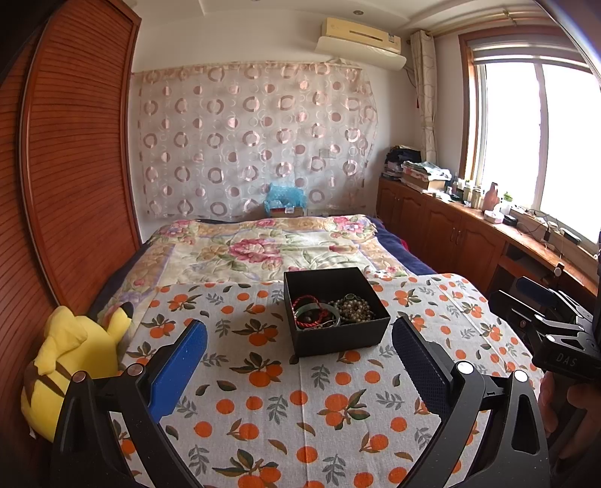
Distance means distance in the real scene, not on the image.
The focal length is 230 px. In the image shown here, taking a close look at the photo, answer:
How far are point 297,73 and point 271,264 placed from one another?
5.815 feet

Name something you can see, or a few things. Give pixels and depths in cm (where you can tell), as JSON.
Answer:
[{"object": "yellow plush toy", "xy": [71, 360]}, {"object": "red cord bracelet", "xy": [305, 302]}, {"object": "floral quilt", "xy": [271, 248], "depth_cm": 120.6}, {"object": "orange-print cloth", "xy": [286, 405], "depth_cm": 22.5}, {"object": "wooden wardrobe", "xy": [75, 169]}, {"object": "beaded strand", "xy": [353, 309]}]

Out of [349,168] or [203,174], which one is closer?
[203,174]

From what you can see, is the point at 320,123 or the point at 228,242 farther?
the point at 320,123

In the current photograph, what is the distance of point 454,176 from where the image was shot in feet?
5.368

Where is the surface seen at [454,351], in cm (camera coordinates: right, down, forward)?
(24.4, 15.2, 28.2)

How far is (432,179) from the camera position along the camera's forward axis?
1.550 m

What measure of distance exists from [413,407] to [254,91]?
2.217m

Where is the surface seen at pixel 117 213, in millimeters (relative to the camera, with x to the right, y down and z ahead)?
(-920, -209, 880)

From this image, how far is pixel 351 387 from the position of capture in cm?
24.9

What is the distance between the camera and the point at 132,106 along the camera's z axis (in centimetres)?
137.7

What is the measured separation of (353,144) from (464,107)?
3.802 feet

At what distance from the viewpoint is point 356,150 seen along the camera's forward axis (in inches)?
79.69

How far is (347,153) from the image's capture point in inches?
79.89

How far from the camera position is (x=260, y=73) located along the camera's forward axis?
5.076ft

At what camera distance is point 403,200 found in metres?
1.895

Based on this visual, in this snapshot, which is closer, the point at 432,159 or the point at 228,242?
the point at 228,242

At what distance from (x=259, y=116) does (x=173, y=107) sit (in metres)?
0.810
